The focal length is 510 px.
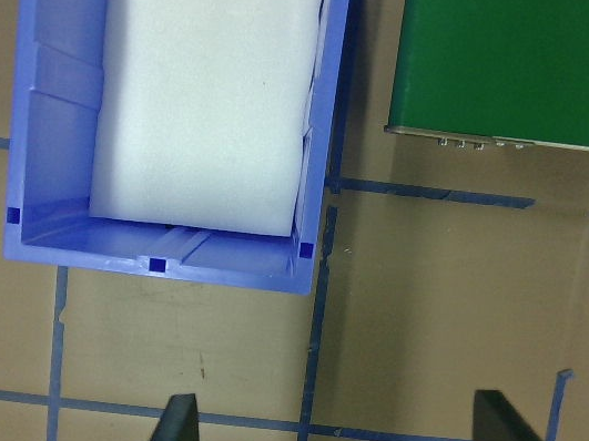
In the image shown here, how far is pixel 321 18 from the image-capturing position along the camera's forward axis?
1.332 ft

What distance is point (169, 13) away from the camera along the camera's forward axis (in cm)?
41.8

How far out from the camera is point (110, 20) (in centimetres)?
41.7

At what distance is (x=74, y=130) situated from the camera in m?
0.388

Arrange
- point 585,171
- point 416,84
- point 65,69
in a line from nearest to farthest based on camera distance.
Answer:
1. point 65,69
2. point 416,84
3. point 585,171

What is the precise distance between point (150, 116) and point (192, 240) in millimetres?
113

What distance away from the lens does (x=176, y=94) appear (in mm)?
424

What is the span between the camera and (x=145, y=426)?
49.1 cm

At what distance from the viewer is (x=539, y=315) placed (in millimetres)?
478

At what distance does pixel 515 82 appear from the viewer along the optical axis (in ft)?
1.266

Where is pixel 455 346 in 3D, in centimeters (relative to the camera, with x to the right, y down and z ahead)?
(15.1, 11.9, 48.2)

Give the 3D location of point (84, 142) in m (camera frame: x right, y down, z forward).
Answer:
(-0.166, -0.062, 0.408)

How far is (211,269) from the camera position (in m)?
0.336

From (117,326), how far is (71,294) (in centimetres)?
5.1

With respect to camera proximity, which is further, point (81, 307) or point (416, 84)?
point (81, 307)

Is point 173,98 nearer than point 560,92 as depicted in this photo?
No

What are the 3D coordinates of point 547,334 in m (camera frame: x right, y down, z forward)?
(0.237, 0.107, 0.480)

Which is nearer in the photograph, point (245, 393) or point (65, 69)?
point (65, 69)

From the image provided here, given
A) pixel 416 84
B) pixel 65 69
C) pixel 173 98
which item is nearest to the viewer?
pixel 65 69

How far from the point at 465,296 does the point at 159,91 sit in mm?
327

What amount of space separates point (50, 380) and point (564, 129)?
499 millimetres

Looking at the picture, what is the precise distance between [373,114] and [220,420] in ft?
1.054

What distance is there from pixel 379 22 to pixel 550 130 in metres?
0.170
